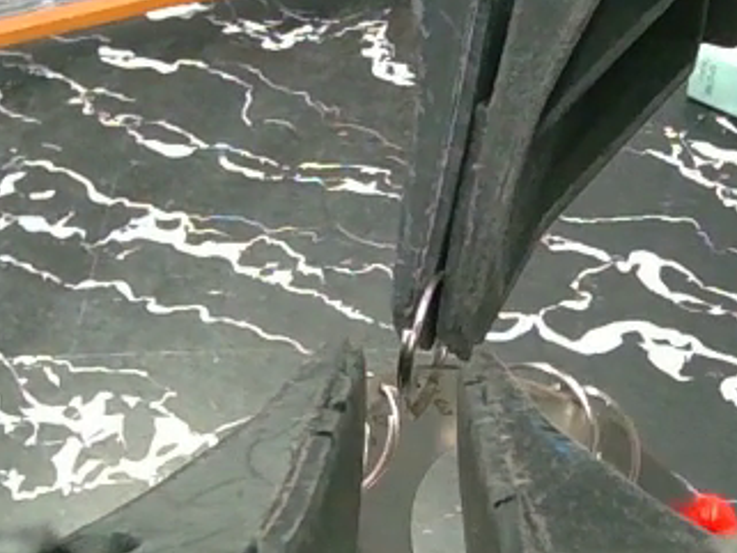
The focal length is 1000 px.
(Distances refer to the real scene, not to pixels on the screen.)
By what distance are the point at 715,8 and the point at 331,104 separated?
13.85 inches

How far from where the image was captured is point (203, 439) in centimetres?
38.0

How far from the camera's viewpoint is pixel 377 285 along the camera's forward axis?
427 millimetres

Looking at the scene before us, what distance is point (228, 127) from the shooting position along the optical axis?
50.7 centimetres

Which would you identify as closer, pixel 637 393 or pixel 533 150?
pixel 533 150

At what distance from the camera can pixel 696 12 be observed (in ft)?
0.566

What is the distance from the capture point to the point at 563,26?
137 mm

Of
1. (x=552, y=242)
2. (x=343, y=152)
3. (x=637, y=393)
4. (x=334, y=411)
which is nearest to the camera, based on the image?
(x=334, y=411)

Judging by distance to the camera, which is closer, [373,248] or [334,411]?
[334,411]

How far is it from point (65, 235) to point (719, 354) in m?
0.291

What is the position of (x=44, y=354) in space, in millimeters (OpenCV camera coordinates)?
(-131, 31, 414)

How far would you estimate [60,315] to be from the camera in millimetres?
428

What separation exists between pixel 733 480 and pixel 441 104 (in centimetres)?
26.0

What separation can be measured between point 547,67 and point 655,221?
0.322 m

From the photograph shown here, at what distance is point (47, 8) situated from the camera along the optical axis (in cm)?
57.5

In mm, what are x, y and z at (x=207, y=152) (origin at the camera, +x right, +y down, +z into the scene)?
(-78, -62, 494)

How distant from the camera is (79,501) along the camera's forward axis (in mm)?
366

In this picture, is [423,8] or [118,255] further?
[118,255]

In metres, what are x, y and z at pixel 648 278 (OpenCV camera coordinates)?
(0.121, 0.001, 0.420)

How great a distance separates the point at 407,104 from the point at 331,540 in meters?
0.414

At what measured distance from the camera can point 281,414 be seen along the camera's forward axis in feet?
0.357

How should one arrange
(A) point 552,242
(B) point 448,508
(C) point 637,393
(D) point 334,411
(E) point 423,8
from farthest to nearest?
(A) point 552,242, (C) point 637,393, (B) point 448,508, (E) point 423,8, (D) point 334,411

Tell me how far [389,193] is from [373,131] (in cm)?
4.7
